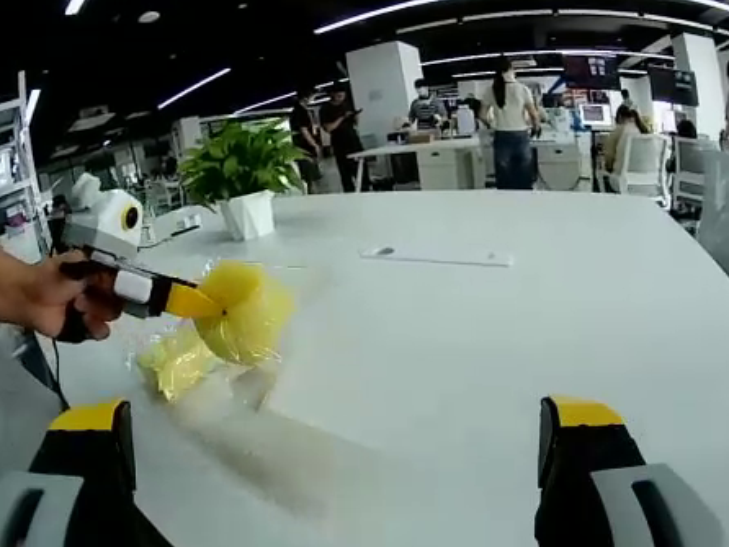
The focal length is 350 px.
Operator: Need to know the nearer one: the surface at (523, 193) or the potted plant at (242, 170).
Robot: The potted plant at (242, 170).
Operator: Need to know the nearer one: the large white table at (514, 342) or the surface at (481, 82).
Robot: The large white table at (514, 342).
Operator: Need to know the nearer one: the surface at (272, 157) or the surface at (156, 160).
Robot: The surface at (272, 157).
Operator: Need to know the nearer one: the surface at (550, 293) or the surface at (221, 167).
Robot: The surface at (550, 293).
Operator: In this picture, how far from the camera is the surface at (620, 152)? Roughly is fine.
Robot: Approximately 183 cm.
